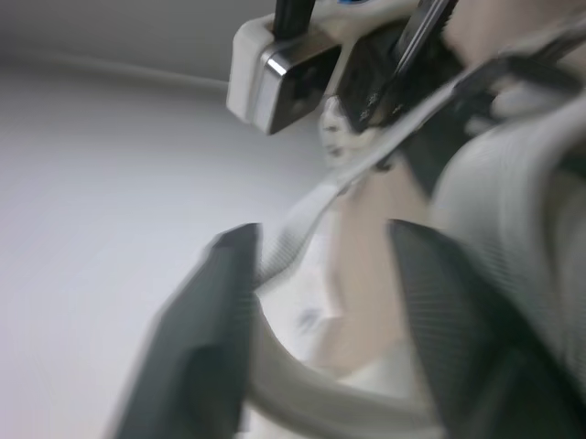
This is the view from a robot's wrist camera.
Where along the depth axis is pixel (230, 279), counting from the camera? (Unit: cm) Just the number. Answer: 7.0
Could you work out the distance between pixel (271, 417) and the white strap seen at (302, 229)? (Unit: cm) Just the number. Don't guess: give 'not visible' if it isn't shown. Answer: 4.6
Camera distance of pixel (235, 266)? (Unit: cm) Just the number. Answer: 7.3
